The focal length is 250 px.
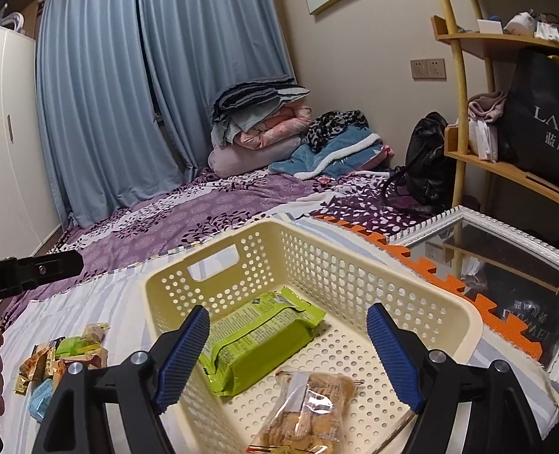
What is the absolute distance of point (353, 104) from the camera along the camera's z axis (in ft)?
3.915

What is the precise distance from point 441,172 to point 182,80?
1521 millimetres

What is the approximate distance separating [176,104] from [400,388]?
5.447 ft

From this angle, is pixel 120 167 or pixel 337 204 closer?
pixel 337 204

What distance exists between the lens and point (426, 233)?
42.7 centimetres

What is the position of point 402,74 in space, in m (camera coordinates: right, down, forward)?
(0.511, -0.661, 0.805)

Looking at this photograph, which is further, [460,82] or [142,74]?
[142,74]

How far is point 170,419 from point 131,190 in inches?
61.56

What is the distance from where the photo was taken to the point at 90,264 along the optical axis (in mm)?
788

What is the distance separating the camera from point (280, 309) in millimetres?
258

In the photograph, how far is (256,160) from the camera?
1.347 m

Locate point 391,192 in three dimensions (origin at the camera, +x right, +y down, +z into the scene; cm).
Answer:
(40.5, -13.0, 82.4)

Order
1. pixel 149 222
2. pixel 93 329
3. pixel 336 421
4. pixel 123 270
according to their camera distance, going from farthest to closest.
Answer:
1. pixel 149 222
2. pixel 123 270
3. pixel 93 329
4. pixel 336 421

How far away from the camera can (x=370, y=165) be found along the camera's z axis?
1.085 meters

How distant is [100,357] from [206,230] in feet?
2.024

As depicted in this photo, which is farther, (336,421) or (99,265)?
(99,265)

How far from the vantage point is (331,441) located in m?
0.122

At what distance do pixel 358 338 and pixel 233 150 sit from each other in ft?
4.168

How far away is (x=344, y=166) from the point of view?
1.082 meters

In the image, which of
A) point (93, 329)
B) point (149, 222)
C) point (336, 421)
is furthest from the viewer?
point (149, 222)

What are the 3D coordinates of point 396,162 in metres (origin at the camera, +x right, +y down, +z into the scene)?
(0.561, -0.323, 1.074)

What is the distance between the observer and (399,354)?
7.2 cm

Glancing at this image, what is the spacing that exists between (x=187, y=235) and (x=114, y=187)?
0.960 meters
